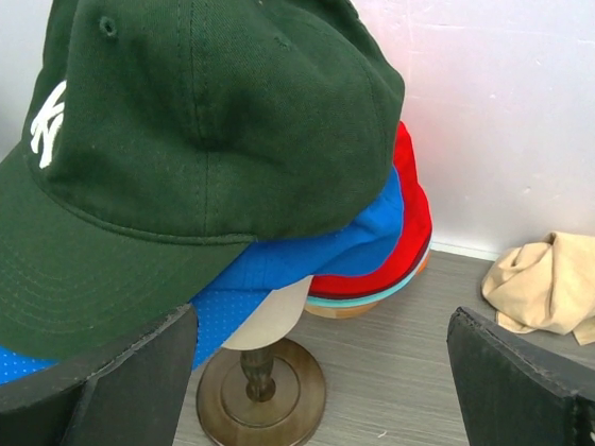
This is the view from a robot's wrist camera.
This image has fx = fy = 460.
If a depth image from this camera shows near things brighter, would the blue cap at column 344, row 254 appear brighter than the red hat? yes
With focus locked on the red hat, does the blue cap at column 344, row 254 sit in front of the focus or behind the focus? in front of the focus
